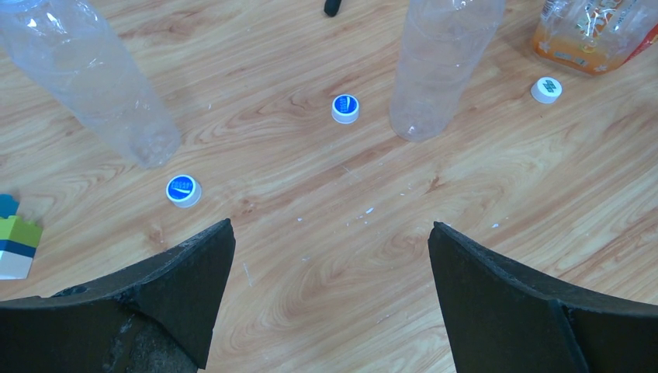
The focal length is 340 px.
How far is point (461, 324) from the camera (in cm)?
11.2
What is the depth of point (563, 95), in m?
0.396
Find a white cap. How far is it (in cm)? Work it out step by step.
Pixel: (546, 91)
Edges: (537, 100), (557, 80)
Apparent span = sqrt((557 - 537)^2 + (100 - 80)^2) = 28 px
True span: about 3.4 cm
Distance from the camera = focal length * true span / apparent span = 340 * 3.4 / 28 = 41.3 cm
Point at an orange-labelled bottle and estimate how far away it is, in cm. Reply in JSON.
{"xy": [597, 32], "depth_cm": 36.4}
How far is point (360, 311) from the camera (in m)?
0.298
